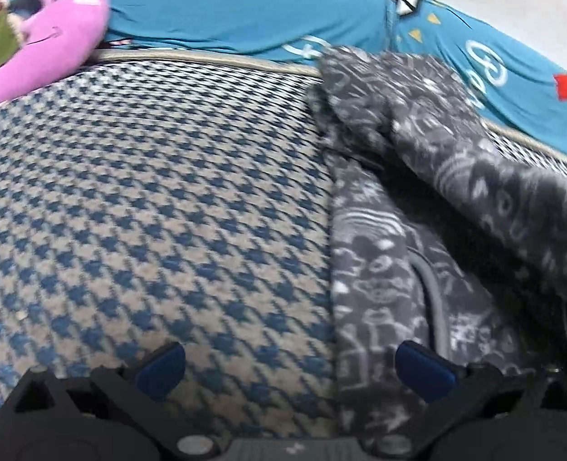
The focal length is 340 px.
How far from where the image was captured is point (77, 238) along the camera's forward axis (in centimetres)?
20.3

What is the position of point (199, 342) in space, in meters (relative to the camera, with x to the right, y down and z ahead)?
(-0.045, 0.058, 0.167)

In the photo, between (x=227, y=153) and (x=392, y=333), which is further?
(x=227, y=153)

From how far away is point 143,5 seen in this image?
0.44 m

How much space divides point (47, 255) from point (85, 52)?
0.35 metres

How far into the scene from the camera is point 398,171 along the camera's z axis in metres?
0.26

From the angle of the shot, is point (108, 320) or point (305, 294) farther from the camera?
point (305, 294)

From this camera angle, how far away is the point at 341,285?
0.634ft

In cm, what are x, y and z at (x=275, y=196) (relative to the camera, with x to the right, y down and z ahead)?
(-0.6, -2.7, 26.3)

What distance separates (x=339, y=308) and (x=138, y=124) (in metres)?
0.28

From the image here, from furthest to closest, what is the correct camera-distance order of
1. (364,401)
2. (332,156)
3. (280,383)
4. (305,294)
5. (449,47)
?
(449,47) → (332,156) → (305,294) → (280,383) → (364,401)

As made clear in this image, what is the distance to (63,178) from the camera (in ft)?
0.82

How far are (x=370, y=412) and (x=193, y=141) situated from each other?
0.27 meters

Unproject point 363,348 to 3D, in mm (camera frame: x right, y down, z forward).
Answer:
(39, 57, 155)

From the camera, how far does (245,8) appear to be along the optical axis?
1.451ft

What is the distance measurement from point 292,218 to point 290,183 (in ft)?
0.14

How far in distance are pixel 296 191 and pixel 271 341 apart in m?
0.13

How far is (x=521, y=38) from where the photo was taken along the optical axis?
0.44 metres

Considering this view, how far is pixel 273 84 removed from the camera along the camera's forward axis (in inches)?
16.29

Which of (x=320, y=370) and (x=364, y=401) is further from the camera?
(x=320, y=370)

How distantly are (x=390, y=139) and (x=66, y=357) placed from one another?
261 mm

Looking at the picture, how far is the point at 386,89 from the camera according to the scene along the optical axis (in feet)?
0.91

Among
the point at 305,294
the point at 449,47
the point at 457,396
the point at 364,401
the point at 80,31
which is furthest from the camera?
the point at 449,47
